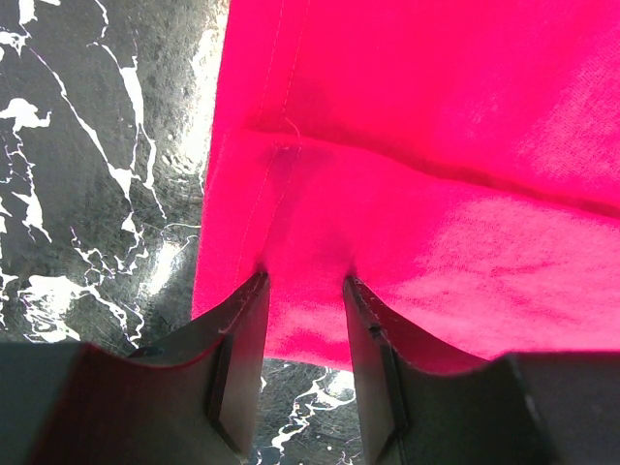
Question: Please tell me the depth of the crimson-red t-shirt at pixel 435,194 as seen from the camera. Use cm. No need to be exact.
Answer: about 13 centimetres

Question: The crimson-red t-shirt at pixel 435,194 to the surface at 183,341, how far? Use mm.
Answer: about 91 millimetres

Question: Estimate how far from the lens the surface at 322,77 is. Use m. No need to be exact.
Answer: about 0.11 metres

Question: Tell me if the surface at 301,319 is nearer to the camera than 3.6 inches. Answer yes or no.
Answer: no

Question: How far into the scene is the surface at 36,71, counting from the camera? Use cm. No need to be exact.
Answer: about 11 centimetres

